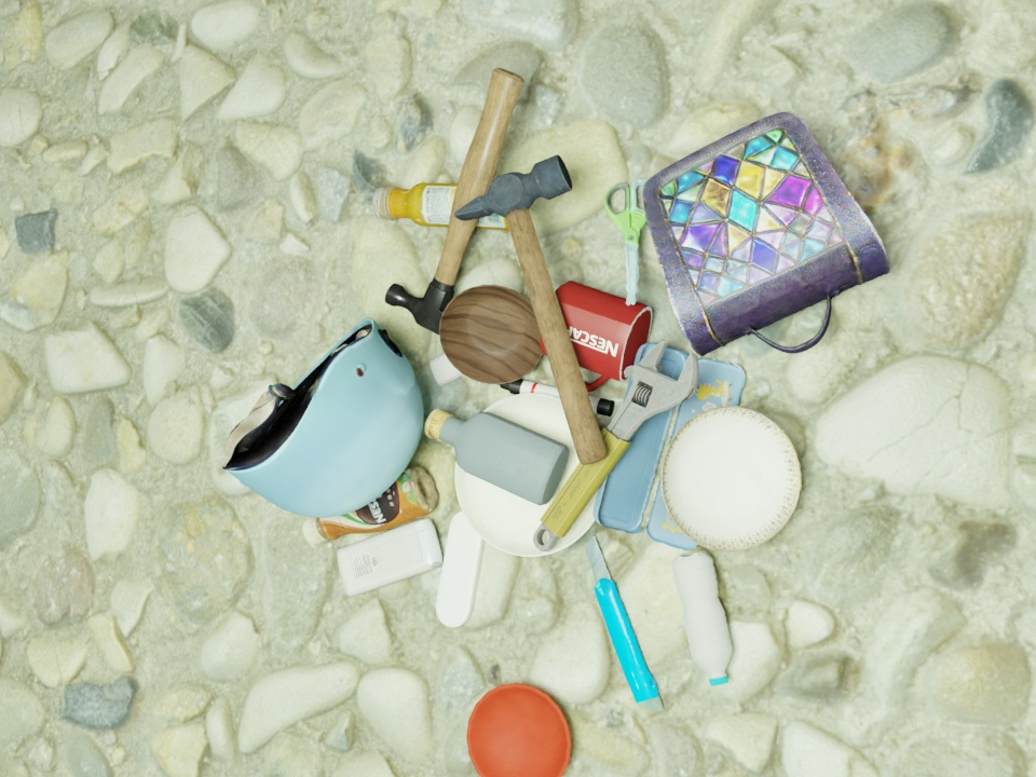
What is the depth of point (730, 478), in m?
0.991
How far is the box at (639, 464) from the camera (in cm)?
107.1
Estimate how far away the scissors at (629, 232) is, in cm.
108.5
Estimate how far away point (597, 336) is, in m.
1.050
